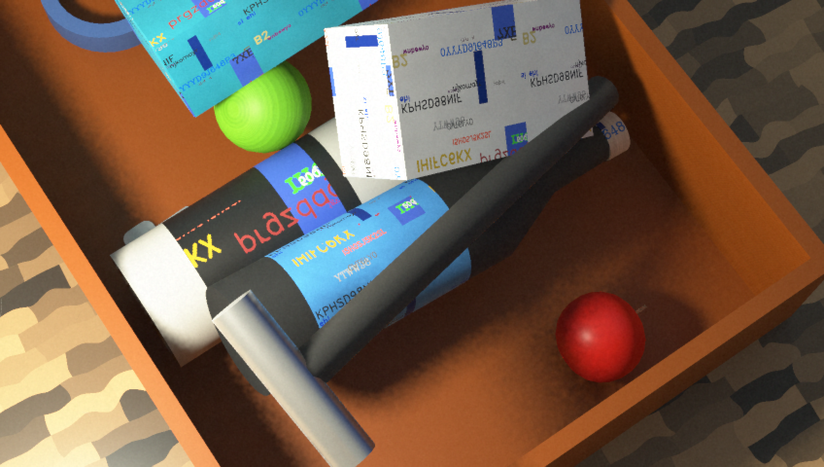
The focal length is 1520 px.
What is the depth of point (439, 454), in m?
1.027
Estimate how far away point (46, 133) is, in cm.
109.8
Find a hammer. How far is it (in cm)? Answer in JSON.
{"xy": [390, 292], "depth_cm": 87.1}
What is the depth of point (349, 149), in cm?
94.3
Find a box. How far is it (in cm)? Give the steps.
Position in the image: (453, 85)
Opposite edges: (449, 8), (473, 163)
Span in pixels = √((473 − 449)² + (163 − 8)²) = 157 px
Physical span ≈ 9.5 cm
Depth = focal length × physical span ÷ span in pixels = 1520 × 9.5 ÷ 157 = 92.0 cm
